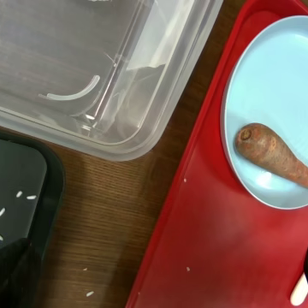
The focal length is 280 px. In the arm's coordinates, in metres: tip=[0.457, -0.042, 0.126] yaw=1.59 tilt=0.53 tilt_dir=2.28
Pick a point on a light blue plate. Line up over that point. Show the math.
Light blue plate: pixel (300, 77)
Going straight down, the gripper lands at: (99, 177)
Offset right in the picture ≈ 0.205 m
Offset up in the picture ≈ 0.090 m
Picture right, in the arm's axes = (cos(yaw), sin(yaw)) = (cos(1.59), sin(1.59)) = (-0.019, 1.000)
Picture up, in the arm's axes = (-sin(yaw), cos(yaw)) = (-1.000, -0.019)
Move = offset right · picture right + offset up · picture up = 0.205 · (-0.019, 1.000) + 0.090 · (-1.000, -0.019) = (-0.094, 0.203) m
New position = tip + move = (0.457, -0.042) + (-0.094, 0.203) = (0.363, 0.161) m
Distance to move = √((-0.094)² + 0.203²) = 0.224 m
Lined up before the move (within 0.02 m)? 0.224 ≥ 0.02, so no
